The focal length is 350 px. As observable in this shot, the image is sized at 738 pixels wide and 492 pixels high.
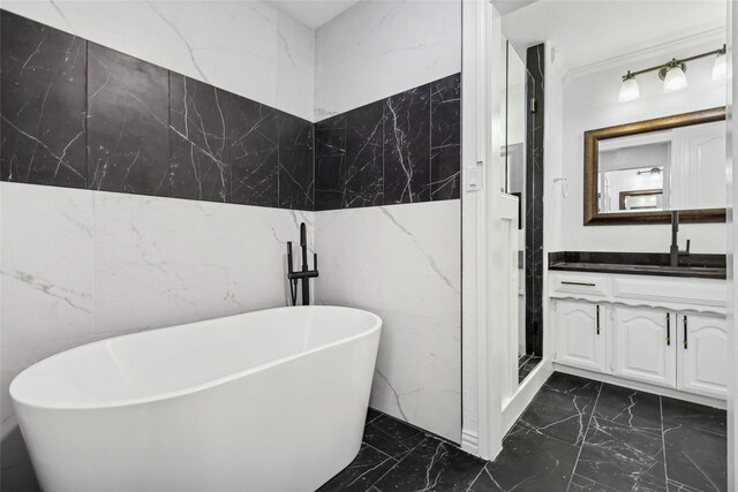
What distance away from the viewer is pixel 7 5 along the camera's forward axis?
50.9 inches

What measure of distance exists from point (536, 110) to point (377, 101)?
1.36m

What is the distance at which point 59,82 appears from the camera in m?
1.40

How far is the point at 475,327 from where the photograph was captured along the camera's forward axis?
165 centimetres

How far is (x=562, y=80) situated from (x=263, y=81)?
98.3 inches

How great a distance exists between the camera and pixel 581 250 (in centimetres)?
293

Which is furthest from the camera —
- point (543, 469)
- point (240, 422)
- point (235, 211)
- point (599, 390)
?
point (599, 390)

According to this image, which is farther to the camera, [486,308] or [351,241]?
[351,241]

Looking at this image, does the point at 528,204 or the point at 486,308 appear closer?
the point at 486,308

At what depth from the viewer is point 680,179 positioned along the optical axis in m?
2.52

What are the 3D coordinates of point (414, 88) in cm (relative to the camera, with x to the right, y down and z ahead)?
(25, -85, 187)

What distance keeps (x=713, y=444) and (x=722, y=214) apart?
1501 mm

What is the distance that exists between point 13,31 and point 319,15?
157 centimetres

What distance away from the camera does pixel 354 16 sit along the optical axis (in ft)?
7.13

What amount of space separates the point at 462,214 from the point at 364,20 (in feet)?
4.55

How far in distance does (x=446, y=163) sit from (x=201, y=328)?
1.47 m

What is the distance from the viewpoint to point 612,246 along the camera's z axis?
279 centimetres

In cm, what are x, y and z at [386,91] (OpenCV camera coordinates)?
(10, -89, 200)

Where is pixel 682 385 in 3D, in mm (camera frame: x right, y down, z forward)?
(1922, 857, 2125)

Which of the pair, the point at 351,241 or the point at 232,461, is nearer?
the point at 232,461

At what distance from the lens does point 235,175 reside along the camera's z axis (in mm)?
1974

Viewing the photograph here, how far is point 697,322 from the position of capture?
209 centimetres

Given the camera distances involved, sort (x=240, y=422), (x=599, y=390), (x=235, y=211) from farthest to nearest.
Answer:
(x=599, y=390)
(x=235, y=211)
(x=240, y=422)
